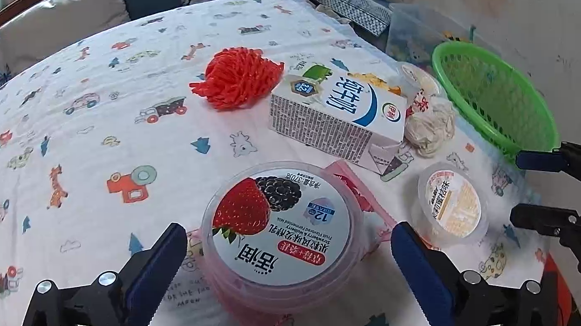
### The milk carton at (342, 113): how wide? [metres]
Roughly 0.104 m.

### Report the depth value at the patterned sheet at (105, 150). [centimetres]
It's about 19.2 cm away.

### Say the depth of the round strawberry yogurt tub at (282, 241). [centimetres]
Somewhere near 12.4 cm.

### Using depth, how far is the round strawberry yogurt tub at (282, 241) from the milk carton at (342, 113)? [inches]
The distance is about 4.1 in.

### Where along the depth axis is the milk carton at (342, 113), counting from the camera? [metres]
Estimated at 0.185 m.

